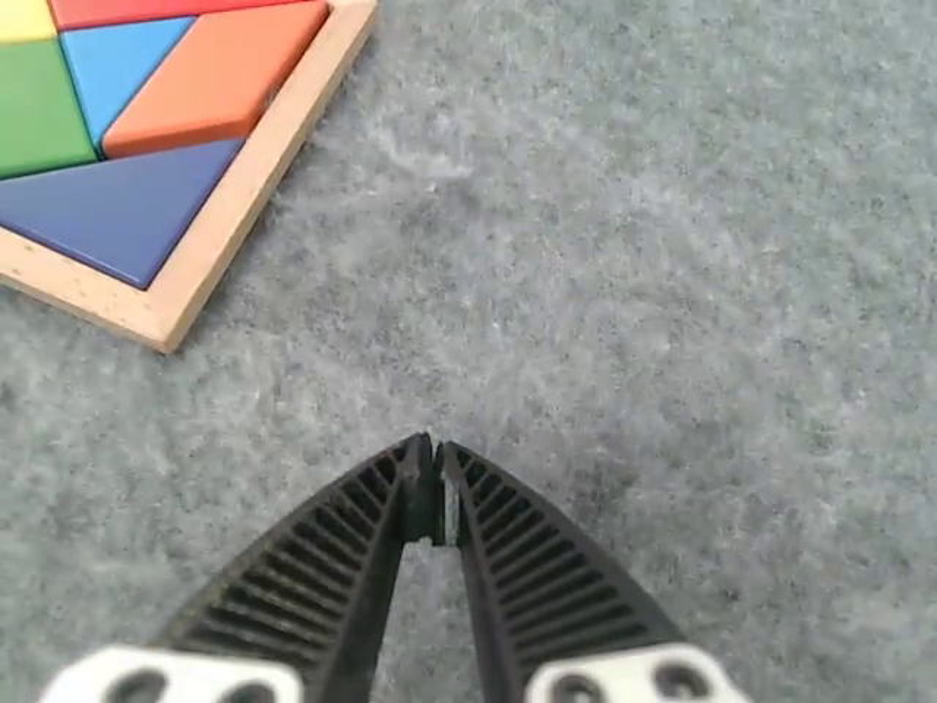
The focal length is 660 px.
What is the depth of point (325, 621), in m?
0.08
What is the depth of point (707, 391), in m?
0.19
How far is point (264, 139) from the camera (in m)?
0.17
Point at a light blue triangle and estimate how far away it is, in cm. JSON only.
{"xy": [112, 59], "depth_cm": 17.0}
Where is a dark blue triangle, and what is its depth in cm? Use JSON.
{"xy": [114, 216], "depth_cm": 15.7}
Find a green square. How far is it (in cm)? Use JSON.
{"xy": [44, 132], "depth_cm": 15.9}
